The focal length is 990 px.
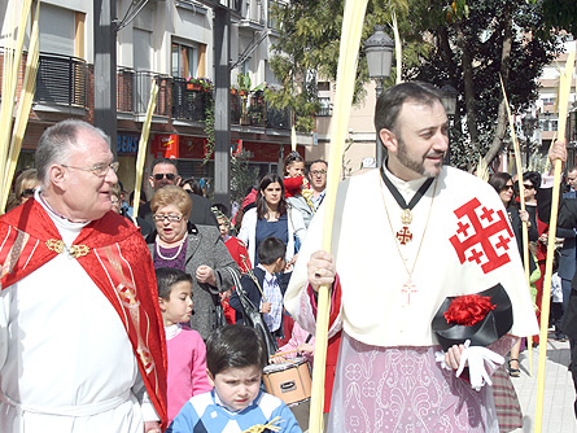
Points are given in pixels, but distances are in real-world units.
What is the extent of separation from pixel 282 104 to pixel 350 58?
19.5 meters

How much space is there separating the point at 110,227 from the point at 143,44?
77.9 feet

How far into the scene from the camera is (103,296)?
3460mm

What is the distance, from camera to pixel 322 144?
141 ft

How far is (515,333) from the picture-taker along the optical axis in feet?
12.4

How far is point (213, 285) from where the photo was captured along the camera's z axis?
5.95 m

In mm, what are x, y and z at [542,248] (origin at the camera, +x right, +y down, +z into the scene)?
(2657, 332, 10389)

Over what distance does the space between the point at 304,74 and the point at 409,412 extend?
19185mm

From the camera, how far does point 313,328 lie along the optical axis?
3889 mm

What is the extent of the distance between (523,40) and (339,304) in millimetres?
21307

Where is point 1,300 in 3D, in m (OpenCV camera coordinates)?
(-0.97, 0.28, 3.32)

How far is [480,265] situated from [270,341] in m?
2.80

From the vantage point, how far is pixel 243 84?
31696 mm

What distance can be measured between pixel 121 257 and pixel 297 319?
76cm

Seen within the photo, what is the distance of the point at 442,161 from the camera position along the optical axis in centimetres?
374

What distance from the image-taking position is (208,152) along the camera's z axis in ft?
90.9

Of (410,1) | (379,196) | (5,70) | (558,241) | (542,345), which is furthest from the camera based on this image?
(410,1)

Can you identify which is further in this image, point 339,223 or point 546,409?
point 546,409

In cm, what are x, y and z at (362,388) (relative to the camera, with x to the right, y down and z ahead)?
(29, 67, 383)

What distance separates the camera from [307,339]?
635 centimetres

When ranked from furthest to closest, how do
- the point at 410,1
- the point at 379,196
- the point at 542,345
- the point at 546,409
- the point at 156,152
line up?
the point at 156,152, the point at 410,1, the point at 546,409, the point at 542,345, the point at 379,196

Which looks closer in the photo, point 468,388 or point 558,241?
point 468,388

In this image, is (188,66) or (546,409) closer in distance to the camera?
(546,409)
